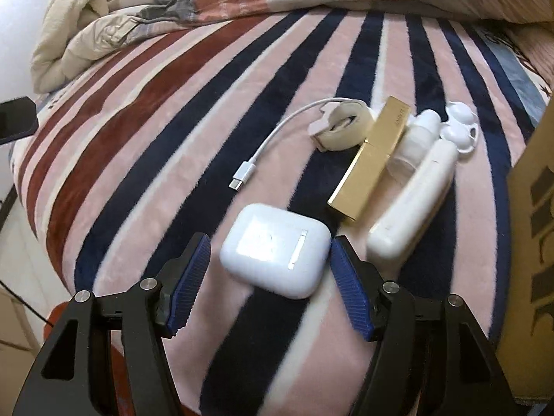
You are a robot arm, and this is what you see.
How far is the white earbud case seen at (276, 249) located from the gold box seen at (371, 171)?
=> Somewhere around 6.5 centimeters.
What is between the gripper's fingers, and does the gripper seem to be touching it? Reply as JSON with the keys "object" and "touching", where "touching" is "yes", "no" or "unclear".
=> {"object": "white earbud case", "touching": "unclear"}
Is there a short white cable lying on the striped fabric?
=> Yes, there is.
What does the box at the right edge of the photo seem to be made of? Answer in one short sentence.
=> It seems to be made of brown cardboard.
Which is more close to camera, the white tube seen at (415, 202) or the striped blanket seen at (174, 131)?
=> That's the white tube.
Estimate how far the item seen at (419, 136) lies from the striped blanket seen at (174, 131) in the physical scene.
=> Close to 19.3 centimeters.
